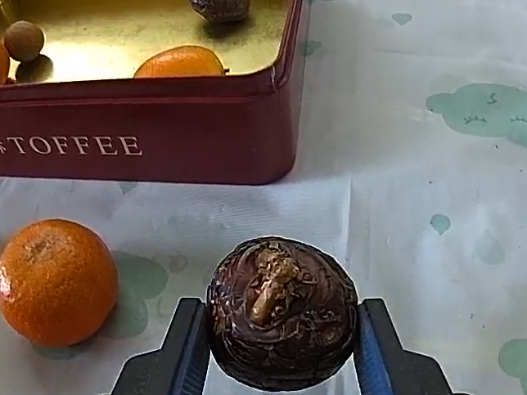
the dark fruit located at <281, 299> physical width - 3 centimetres.
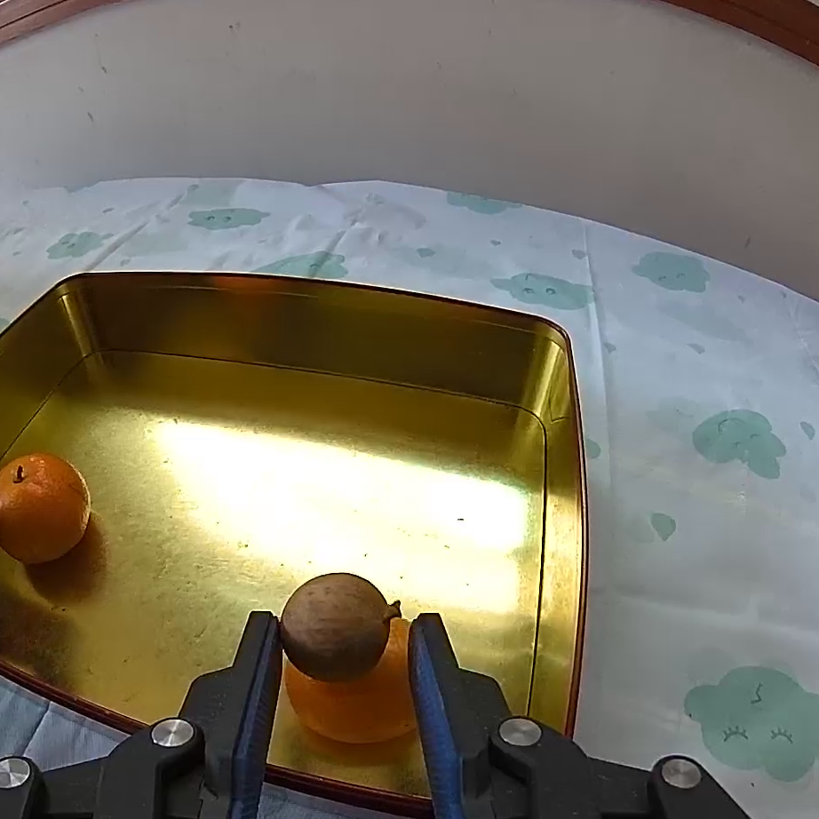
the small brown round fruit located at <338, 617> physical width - 2 centimetres.
